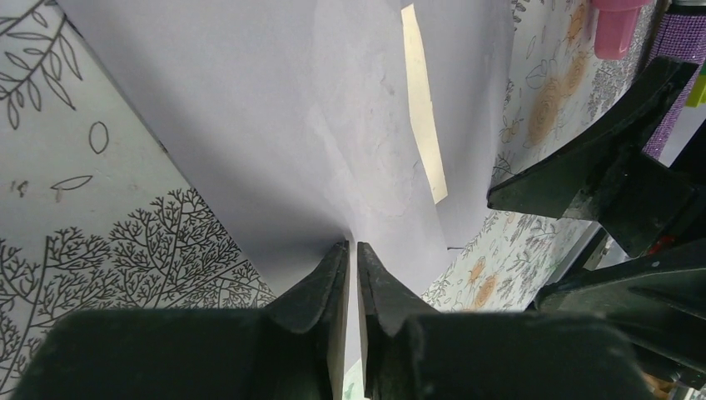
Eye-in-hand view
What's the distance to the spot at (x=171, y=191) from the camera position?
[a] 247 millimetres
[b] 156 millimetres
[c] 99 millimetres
c
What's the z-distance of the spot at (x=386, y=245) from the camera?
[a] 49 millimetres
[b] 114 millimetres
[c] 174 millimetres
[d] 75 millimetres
c
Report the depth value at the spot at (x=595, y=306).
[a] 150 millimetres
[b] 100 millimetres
a
